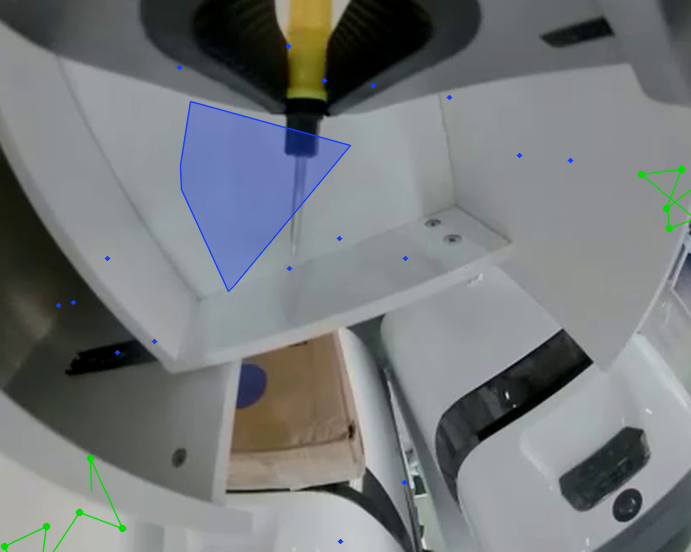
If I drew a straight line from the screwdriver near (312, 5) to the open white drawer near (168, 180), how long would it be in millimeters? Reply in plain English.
The open white drawer near (168, 180) lies at a distance from the screwdriver near (312, 5) of about 165 mm.
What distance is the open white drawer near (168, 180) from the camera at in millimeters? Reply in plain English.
The open white drawer near (168, 180) has a depth from the camera of 163 mm.
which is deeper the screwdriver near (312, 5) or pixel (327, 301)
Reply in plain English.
Depth comparison of the screwdriver near (312, 5) and pixel (327, 301): the farther is pixel (327, 301).
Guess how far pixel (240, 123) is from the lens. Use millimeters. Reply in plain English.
Along the camera's viewing axis, pixel (240, 123) is 157 mm out.
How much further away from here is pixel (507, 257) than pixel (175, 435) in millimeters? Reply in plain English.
Behind pixel (175, 435), at a greater camera distance, sits pixel (507, 257), by 50 mm.
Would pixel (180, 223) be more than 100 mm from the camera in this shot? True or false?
true
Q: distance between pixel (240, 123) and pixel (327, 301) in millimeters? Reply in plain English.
The estimated distance from pixel (327, 301) to pixel (240, 123) is 152 mm.
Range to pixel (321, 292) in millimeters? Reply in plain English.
Seen from the camera, pixel (321, 292) lies at a depth of 202 mm.
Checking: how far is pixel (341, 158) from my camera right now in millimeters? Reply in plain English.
Looking through the camera, pixel (341, 158) is about 195 mm away.
